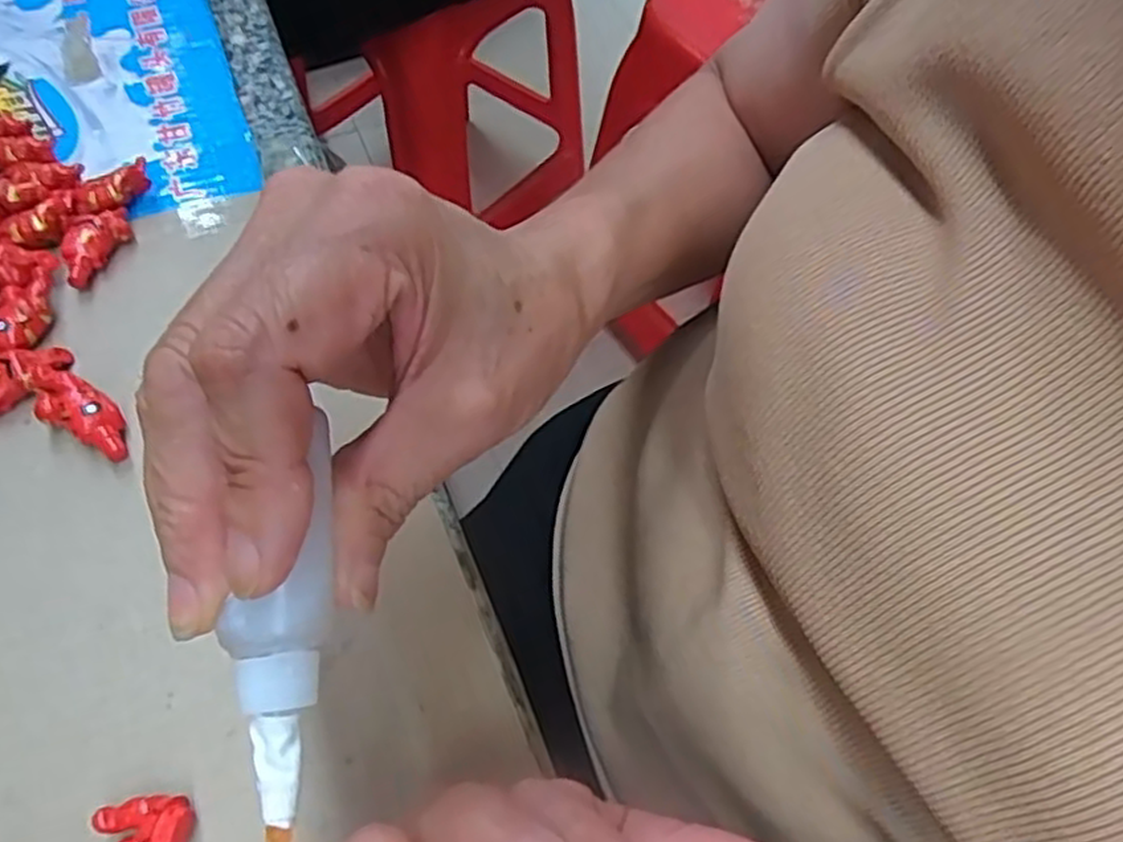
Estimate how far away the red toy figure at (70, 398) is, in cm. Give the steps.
Endpoints: (22, 350), (121, 462)
Actual size ≈ 5.3 cm
Size in the image = √((121 − 22)² + (462 − 350)²) = 149 px
Focal length ≈ 810 px
Distance from the camera = focal length × actual size ÷ size in the image = 810 × 5.3 ÷ 149 = 28.8 cm
